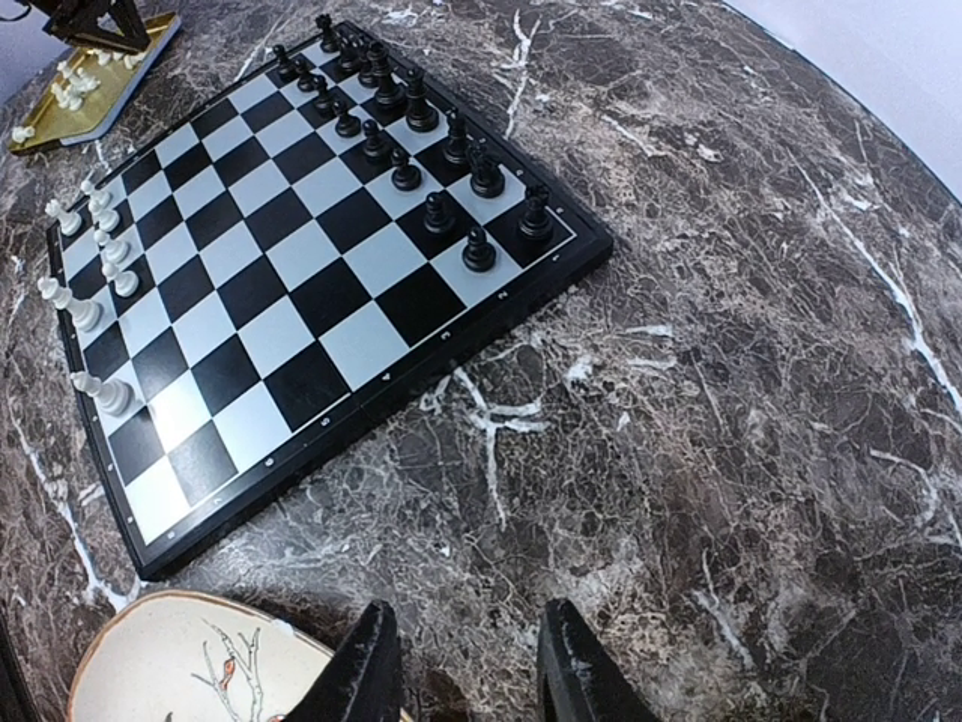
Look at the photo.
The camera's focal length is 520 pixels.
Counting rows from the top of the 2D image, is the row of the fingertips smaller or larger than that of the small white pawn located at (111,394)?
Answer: Larger
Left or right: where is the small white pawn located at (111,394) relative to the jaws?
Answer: Left
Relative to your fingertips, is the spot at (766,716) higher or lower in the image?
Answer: Lower
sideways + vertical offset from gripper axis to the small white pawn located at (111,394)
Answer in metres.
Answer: 0.185m to the left / 0.024m down
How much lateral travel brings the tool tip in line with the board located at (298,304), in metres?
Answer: 0.083m to the left
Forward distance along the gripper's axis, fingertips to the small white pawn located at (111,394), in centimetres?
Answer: Roughly 13.2cm
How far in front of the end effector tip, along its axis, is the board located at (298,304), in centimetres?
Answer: Roughly 16.6cm
